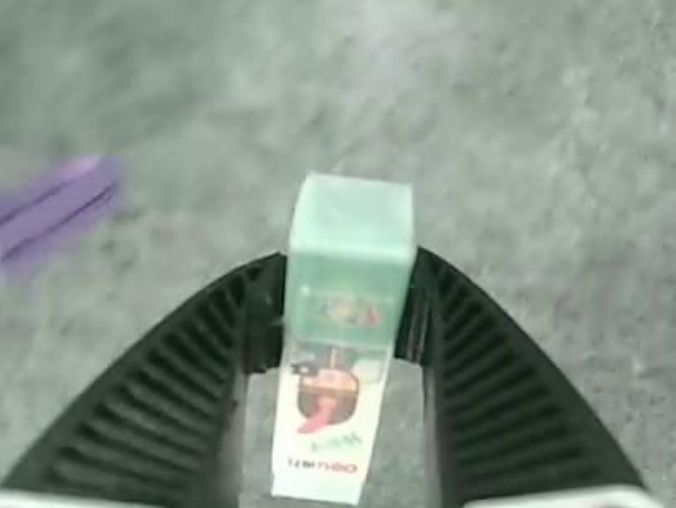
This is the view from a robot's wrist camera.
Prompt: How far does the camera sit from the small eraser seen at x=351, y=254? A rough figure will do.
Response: 12 cm

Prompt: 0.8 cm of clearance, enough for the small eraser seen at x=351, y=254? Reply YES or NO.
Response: NO

